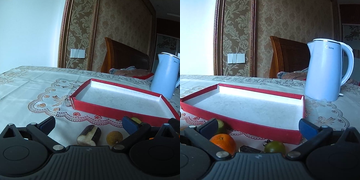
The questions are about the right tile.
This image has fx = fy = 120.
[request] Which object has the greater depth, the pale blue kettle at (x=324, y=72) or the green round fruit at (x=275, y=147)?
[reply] I think the pale blue kettle.
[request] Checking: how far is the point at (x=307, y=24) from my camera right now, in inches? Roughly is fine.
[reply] Somewhere near 67 inches.
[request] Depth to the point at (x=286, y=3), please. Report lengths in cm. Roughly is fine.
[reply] The depth is 135 centimetres.
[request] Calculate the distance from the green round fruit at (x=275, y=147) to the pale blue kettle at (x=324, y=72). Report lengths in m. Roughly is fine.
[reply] I'd say 0.35 metres.
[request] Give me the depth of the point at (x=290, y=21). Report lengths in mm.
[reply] Maybe 1468 millimetres.
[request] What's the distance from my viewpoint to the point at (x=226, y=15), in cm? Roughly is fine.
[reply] It's about 89 centimetres away.
